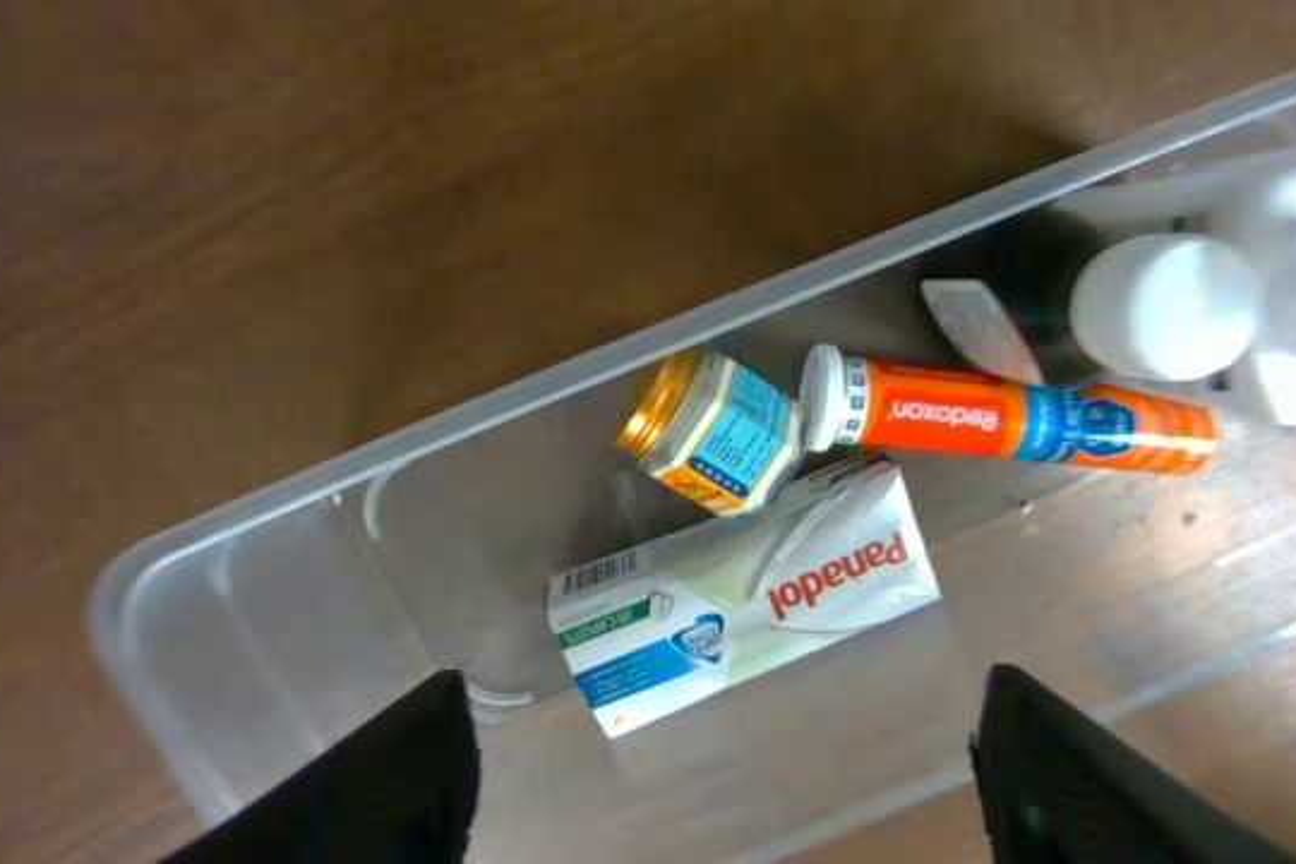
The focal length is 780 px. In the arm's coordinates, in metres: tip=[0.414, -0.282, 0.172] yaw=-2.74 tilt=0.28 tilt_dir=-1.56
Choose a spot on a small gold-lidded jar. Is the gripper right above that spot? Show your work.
Small gold-lidded jar: at (714, 421)
Going straight down, the gripper lands at: (677, 456)
Gap right in the picture: about 0.010 m
Gap up in the picture: about 0.011 m
Picture right, in the arm's axes = (cos(yaw), sin(yaw)) = (cos(-2.74), sin(-2.74)) = (-0.920, -0.391)
Picture up, in the arm's axes = (-sin(yaw), cos(yaw)) = (0.391, -0.920)
Move = gap right * picture right + gap up * picture up = 0.010 * (-0.920, -0.391) + 0.011 * (0.391, -0.920) = (-0.005, -0.014) m
Target = tip + move = (0.414, -0.282) + (-0.005, -0.014) = (0.409, -0.296) m
Length of the move = sqrt((-0.005)^2 + (-0.014)^2) = 0.015 m
Lined up (within 0.02 m)? 0.015 < 0.02, so yes
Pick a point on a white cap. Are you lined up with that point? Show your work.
White cap: at (1167, 289)
Going straight down, the gripper lands at: (677, 456)
Gap right in the picture: about 0.095 m
Gap up in the picture: about 0.051 m
Picture right, in the arm's axes = (cos(yaw), sin(yaw)) = (cos(-2.74), sin(-2.74)) = (-0.920, -0.391)
Picture up, in the arm's axes = (-sin(yaw), cos(yaw)) = (0.391, -0.920)
Move = gap right * picture right + gap up * picture up = 0.095 * (-0.920, -0.391) + 0.051 * (0.391, -0.920) = (-0.067, -0.084) m
Target = tip + move = (0.414, -0.282) + (-0.067, -0.084) = (0.347, -0.366) m
Length of the move = sqrt((-0.067)^2 + (-0.084)^2) = 0.107 m
Lined up (within 0.02 m)? 0.107 >= 0.02, so no
